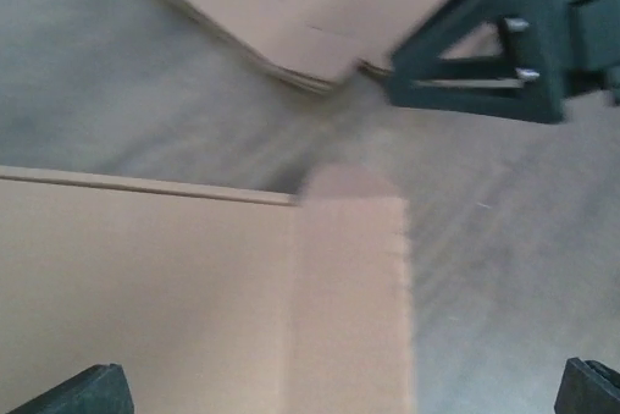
What direction, left or right, puts the gripper in line with the pale cardboard @ x=252, y=310? -> Left.
how far forward must the claw go to be level with the pale cardboard @ x=252, y=310
Report lengths in mm. No need to be exact. -> 122 millimeters.
